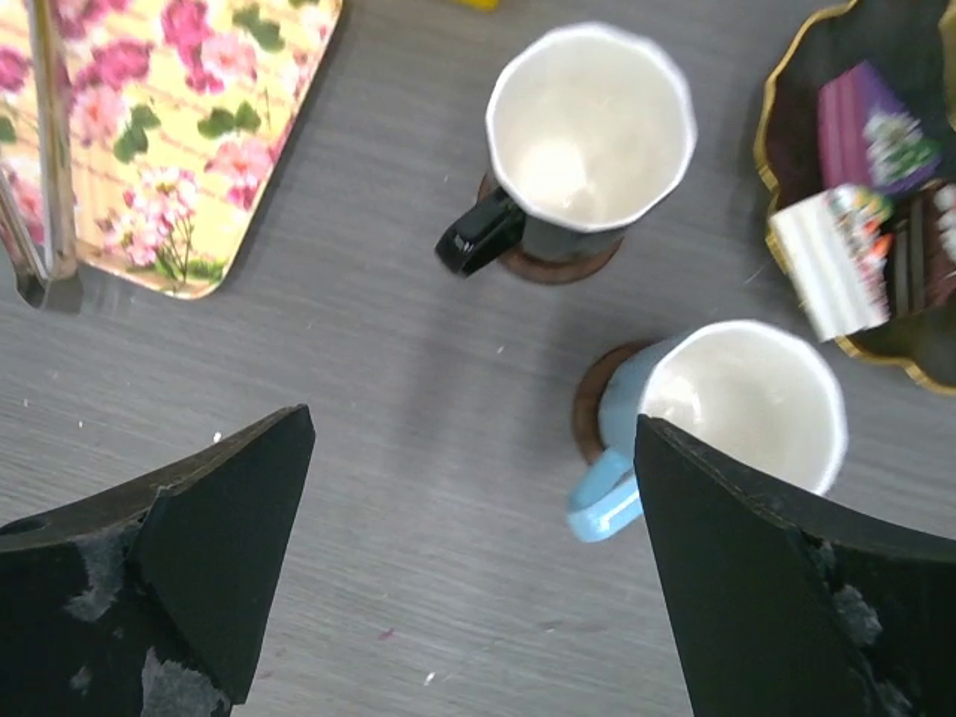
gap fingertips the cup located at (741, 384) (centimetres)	18.5
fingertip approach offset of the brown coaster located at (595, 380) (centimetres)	12.7
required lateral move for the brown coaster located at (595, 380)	right
